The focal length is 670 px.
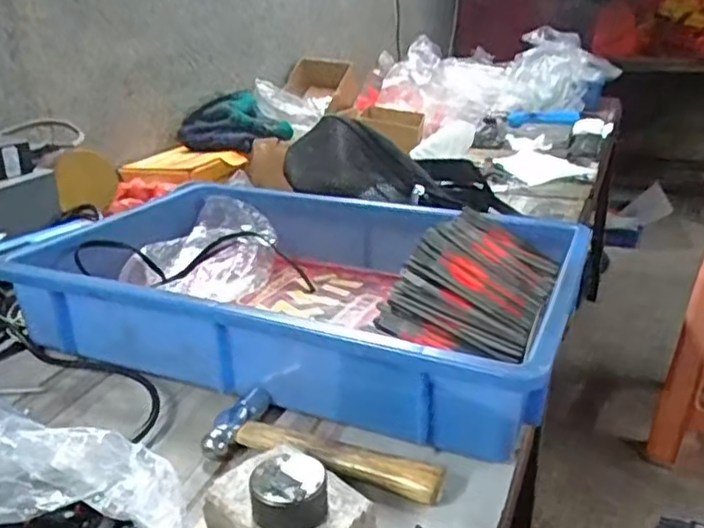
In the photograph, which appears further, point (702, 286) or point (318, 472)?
point (702, 286)

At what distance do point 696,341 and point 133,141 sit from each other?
113.5 centimetres

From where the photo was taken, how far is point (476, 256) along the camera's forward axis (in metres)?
0.538

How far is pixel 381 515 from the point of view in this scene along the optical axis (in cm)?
37.5

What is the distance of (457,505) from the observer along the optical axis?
382 mm

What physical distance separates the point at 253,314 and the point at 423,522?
0.165m

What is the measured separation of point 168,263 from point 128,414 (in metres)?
0.231

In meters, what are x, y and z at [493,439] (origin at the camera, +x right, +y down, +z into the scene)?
(0.087, 0.108, 0.412)

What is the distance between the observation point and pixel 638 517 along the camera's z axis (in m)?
1.273

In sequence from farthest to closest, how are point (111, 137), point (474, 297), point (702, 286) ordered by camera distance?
1. point (702, 286)
2. point (111, 137)
3. point (474, 297)

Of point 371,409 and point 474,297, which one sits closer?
point 371,409

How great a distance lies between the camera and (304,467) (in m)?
0.340

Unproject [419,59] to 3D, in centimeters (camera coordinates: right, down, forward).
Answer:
(14.2, -42.9, 140.1)

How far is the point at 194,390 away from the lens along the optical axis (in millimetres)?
493

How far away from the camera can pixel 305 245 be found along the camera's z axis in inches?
28.79

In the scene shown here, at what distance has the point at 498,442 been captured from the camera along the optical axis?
0.412 metres

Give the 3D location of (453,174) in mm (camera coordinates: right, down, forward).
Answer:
(139, -123, 916)

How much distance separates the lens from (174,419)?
0.470 meters

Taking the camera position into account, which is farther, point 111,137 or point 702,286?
point 702,286

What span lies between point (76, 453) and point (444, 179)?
2.227 feet

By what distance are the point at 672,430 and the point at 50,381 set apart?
4.283 ft

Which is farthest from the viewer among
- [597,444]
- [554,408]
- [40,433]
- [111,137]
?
[554,408]

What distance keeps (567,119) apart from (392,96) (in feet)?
1.517
